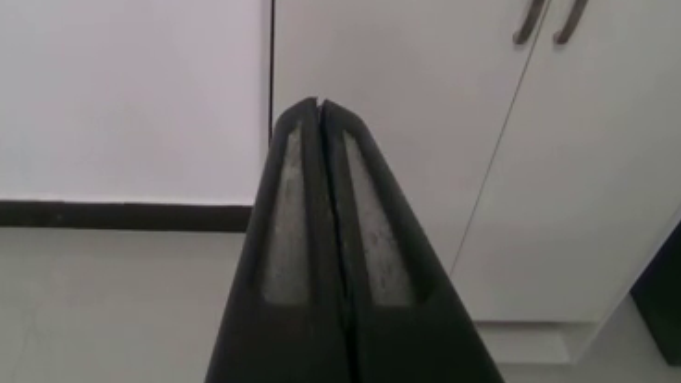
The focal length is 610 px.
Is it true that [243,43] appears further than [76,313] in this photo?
No

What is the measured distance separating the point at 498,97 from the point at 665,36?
5.70 inches

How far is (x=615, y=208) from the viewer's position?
2.359ft

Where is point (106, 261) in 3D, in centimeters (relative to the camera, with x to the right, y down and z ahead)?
(-40.1, 12.1, 101.2)

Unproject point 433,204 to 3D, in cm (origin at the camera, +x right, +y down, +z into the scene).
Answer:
(10.0, 1.3, 68.7)

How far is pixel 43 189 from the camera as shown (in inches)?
38.71

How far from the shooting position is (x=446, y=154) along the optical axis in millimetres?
631

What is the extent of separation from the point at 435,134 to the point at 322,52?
0.506ft

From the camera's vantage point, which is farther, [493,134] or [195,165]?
[195,165]

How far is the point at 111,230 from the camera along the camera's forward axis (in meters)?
1.05

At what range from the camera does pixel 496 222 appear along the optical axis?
72.1cm

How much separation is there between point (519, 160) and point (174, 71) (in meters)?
0.47

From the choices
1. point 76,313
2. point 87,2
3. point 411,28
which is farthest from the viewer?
point 76,313

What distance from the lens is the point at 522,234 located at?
2.435ft

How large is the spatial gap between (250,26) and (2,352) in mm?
620

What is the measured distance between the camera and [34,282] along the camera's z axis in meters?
0.97

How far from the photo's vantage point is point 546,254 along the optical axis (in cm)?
77.4

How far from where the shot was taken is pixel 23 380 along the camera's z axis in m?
0.87

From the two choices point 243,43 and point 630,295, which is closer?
point 243,43

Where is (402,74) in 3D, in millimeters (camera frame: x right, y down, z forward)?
(53, -104, 545)

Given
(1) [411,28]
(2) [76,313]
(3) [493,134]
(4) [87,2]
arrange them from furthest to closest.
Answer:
(2) [76,313]
(4) [87,2]
(3) [493,134]
(1) [411,28]

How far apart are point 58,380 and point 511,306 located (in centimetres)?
65.5

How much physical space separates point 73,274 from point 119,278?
7.9 cm
